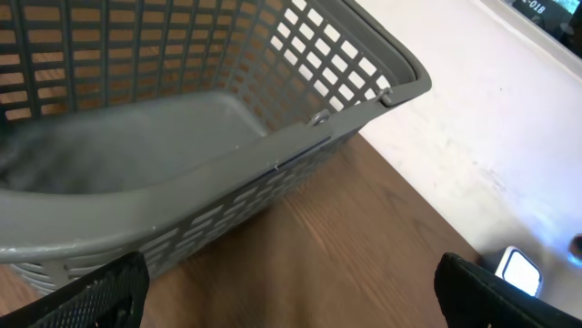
[INFO] the grey basket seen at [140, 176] from gripper fingertips (cm): 34
